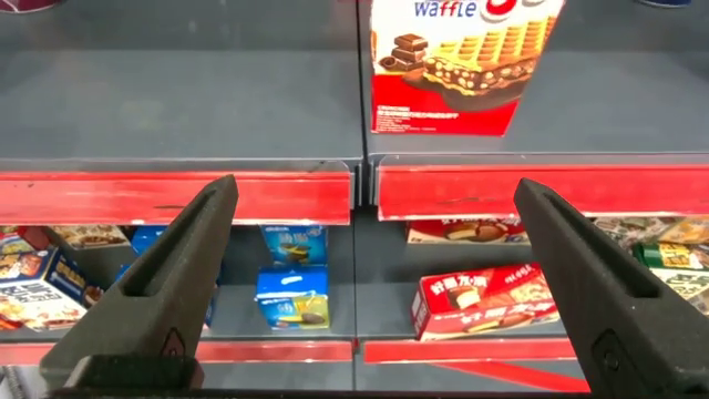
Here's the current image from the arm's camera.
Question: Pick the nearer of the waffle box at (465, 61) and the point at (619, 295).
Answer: The point at (619, 295).

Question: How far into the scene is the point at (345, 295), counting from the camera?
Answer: 0.61 m.

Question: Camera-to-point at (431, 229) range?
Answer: 0.63 m.

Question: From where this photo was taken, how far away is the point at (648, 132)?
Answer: 0.26 m.

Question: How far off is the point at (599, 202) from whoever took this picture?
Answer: 0.25 m.

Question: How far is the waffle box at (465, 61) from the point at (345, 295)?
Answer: 0.47 m.

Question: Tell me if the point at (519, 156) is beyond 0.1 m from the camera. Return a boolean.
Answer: True

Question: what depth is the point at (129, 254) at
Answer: 0.64 m.

